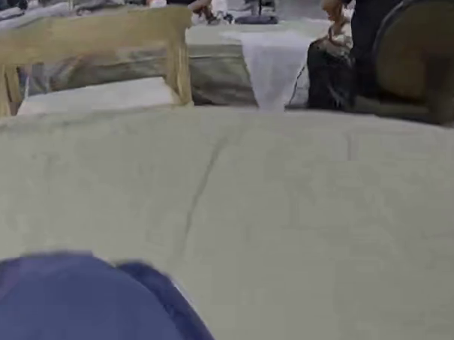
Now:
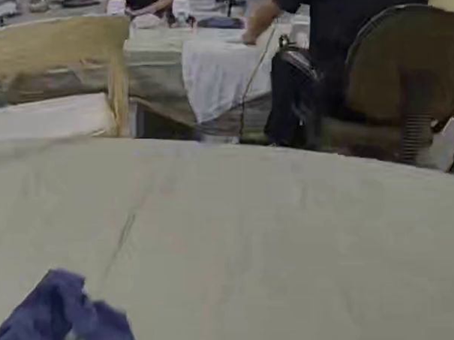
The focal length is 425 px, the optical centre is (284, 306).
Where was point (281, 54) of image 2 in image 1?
[317, 44]
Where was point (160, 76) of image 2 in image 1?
[205, 67]
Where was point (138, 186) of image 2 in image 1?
[216, 136]
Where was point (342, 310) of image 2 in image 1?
[387, 209]
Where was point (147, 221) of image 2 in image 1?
[229, 156]
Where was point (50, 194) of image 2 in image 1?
[143, 142]
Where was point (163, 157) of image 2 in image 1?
[231, 118]
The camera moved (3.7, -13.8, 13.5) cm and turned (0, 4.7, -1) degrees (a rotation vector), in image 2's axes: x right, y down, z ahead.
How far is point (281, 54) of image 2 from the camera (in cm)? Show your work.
Match in image 1: (317, 44)
Lens distortion: too large to triangulate
Depth by eye ≈ 139.7 cm
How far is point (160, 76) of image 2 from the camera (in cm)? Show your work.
Match in image 1: (205, 67)
Lens distortion: too large to triangulate
Depth by eye ≈ 149.4 cm
